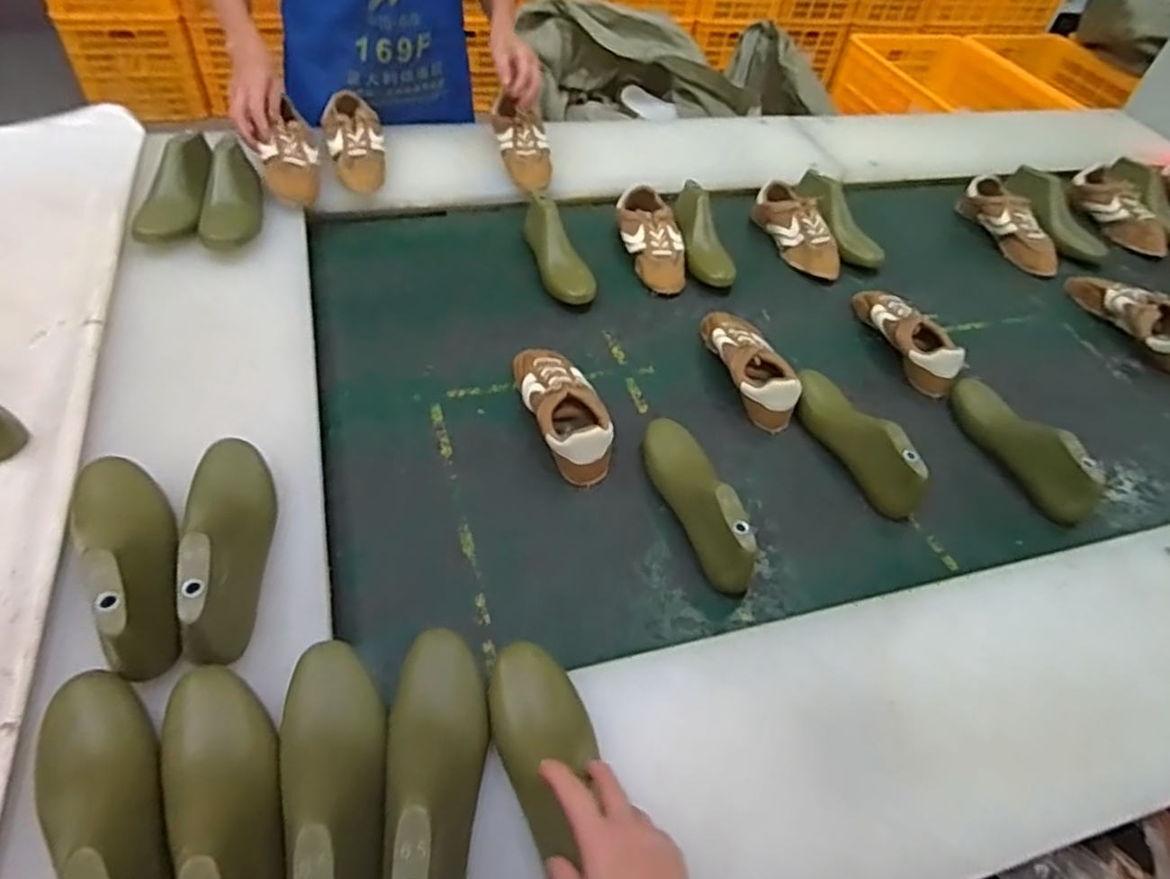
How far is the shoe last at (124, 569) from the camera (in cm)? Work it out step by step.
Edge pixels: (101, 458), (162, 674)
Actual size across the line of sight ≈ 20.2 cm
Apparent size = √((162 - 101)² + (674 - 458)²) = 224 px
Focal length ≈ 680 px
Distance from the camera = focal length · actual size / apparent size = 680 · 20.2 / 224 = 61.3 cm
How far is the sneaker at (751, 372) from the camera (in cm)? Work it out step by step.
Edge pixels: (715, 311), (785, 428)
Actual size across the line of sight ≈ 19.3 cm
Apparent size = √((785 - 715)² + (428 - 311)²) = 136 px
Distance from the camera = focal length · actual size / apparent size = 680 · 19.3 / 136 = 96.5 cm
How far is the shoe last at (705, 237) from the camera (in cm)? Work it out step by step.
Edge pixels: (685, 181), (726, 290)
Actual size across the line of sight ≈ 19.7 cm
Apparent size = √((726 - 685)² + (290 - 181)²) = 116 px
Distance from the camera = focal length · actual size / apparent size = 680 · 19.7 / 116 = 115.5 cm
